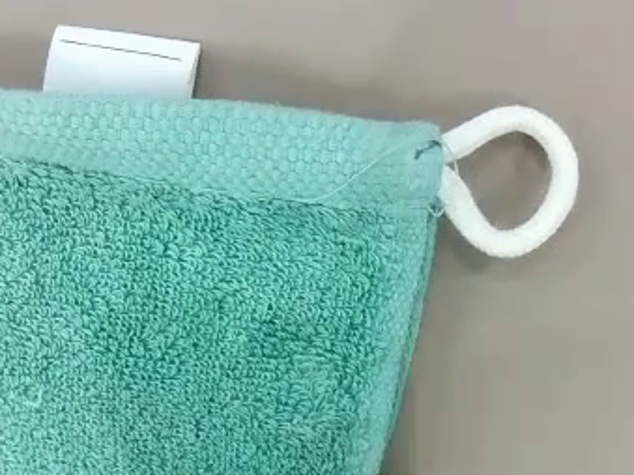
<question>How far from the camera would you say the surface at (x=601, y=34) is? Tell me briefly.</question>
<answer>About 0.123 meters.</answer>
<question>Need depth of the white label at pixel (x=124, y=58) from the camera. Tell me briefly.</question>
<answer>Somewhere near 0.127 meters.</answer>
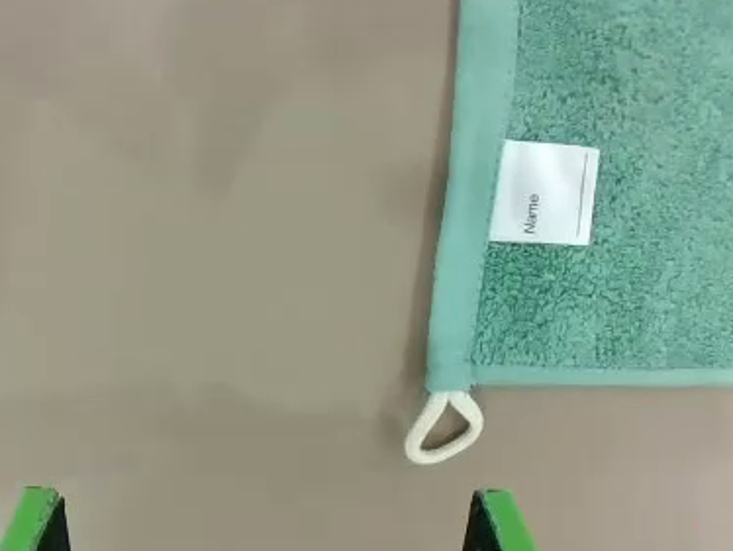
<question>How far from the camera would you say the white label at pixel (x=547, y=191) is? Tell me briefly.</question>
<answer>About 0.218 meters.</answer>
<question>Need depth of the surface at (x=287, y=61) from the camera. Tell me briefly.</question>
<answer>Somewhere near 0.195 meters.</answer>
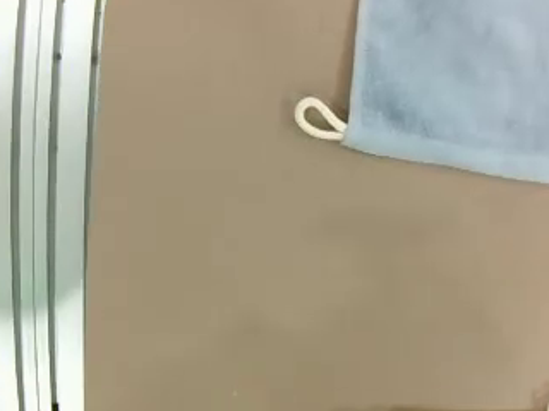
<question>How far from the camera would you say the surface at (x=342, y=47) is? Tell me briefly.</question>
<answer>About 0.351 meters.</answer>
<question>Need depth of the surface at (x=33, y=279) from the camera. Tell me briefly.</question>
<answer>Somewhere near 0.481 meters.</answer>
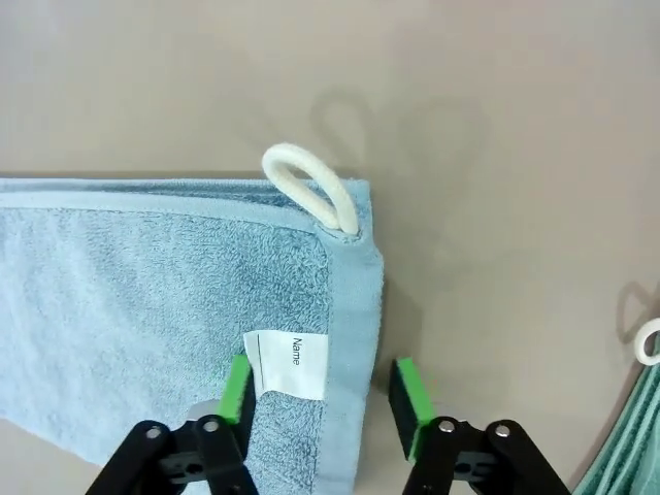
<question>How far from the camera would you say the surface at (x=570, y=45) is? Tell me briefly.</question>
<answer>About 0.103 meters.</answer>
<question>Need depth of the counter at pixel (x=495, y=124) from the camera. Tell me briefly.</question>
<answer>Somewhere near 0.116 meters.</answer>
